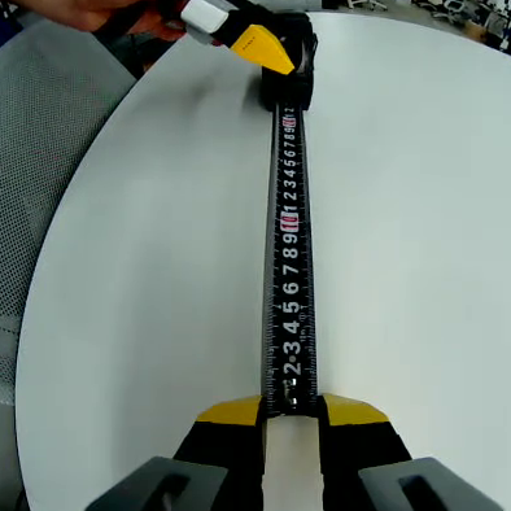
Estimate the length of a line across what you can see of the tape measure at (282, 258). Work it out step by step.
Actual size ~ 2.2 cm
Edges: (266, 258), (311, 258)
Size in pixels = 311 - 266 = 45 px
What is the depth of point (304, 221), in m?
0.146
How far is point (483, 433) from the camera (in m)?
0.107
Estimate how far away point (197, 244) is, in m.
0.166
